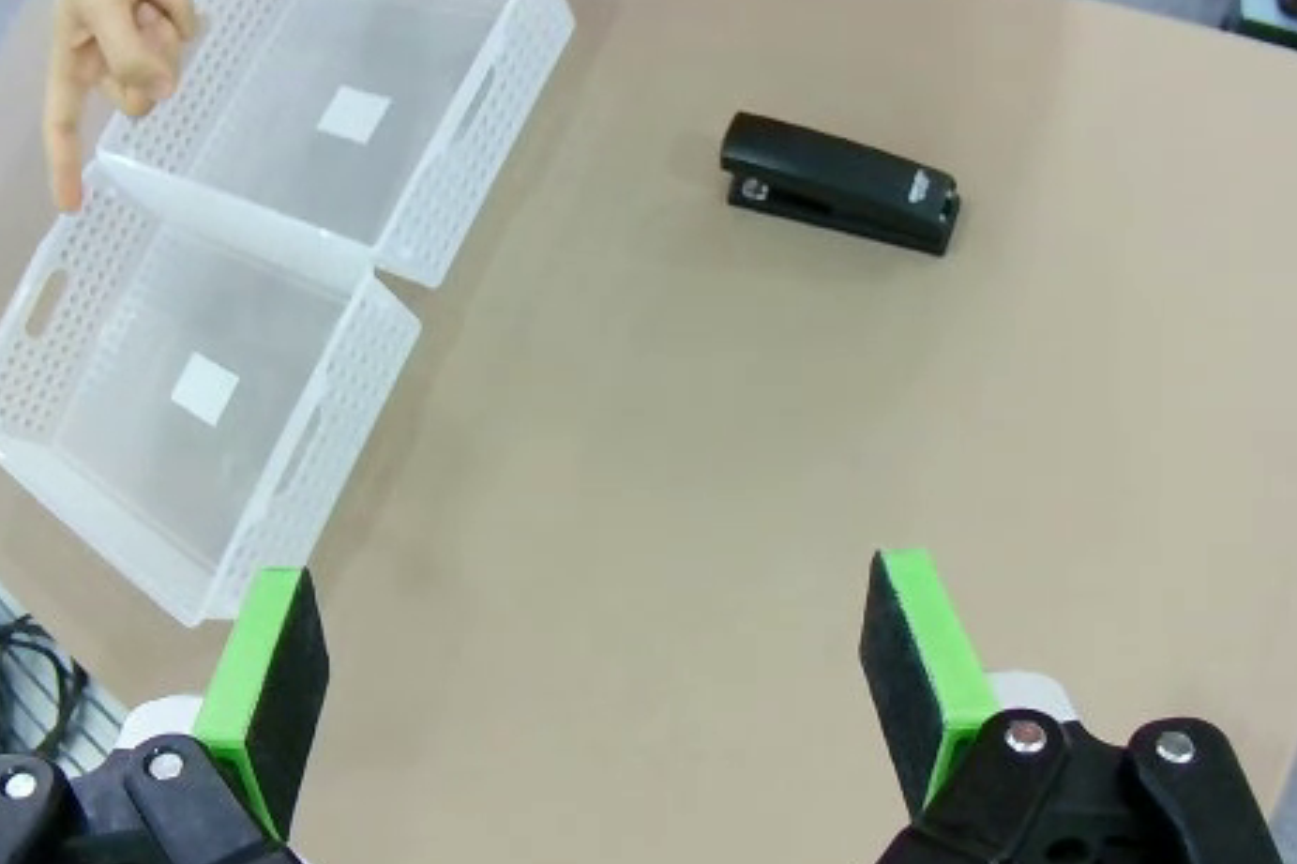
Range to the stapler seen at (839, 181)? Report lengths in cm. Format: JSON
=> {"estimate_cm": 46.7}
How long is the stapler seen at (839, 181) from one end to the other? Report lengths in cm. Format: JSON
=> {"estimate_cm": 11.6}
